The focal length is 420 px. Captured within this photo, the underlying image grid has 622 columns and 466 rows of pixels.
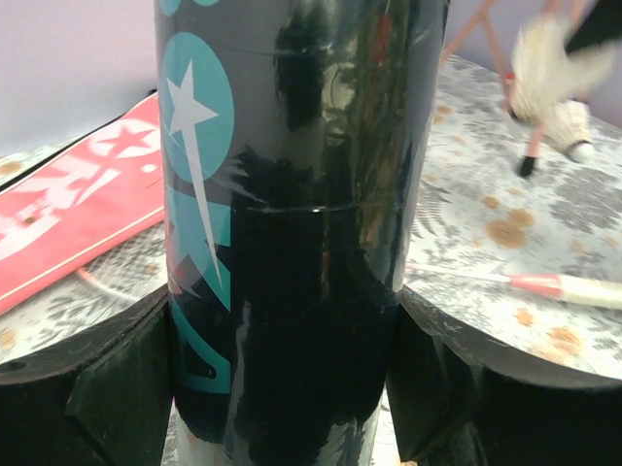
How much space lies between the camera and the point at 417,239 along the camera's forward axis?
477 mm

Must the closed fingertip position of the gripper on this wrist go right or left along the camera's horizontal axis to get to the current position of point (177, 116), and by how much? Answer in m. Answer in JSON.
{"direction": "left", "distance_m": 0.018}

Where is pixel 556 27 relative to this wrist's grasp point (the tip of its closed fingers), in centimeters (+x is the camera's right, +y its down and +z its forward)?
(18.9, -17.2, 16.6)

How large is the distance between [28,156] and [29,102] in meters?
0.074

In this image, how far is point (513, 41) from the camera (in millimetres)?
800

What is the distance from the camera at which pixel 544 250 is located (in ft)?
1.566

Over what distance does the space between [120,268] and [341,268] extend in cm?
38.5

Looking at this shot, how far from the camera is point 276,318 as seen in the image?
8.9 cm

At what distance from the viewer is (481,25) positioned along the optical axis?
836mm

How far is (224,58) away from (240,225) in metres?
0.031

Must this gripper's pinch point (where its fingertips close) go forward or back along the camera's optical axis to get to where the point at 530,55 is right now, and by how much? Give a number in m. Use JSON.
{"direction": "forward", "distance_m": 0.171}

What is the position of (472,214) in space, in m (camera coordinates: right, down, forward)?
(0.196, -0.023, 0.514)

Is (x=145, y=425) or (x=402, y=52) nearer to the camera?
(x=402, y=52)

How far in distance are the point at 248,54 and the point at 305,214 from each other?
0.030m

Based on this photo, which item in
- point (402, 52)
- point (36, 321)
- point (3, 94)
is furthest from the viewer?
point (3, 94)

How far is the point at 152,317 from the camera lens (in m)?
0.108

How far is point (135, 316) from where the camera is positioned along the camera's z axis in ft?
0.349

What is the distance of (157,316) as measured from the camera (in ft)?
0.364

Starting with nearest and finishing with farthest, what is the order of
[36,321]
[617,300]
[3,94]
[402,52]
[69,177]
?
1. [402,52]
2. [36,321]
3. [617,300]
4. [69,177]
5. [3,94]

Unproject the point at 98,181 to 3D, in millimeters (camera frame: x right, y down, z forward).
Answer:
(-247, -60, 474)

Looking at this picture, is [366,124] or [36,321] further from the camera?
[36,321]

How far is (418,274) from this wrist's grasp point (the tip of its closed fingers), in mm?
316

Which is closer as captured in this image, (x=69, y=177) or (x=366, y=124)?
(x=366, y=124)

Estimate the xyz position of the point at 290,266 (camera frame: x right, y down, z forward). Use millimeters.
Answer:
(-4, 7, 84)

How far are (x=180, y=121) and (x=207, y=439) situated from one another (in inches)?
3.24

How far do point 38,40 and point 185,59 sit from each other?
0.588m

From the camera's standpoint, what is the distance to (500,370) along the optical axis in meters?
0.075
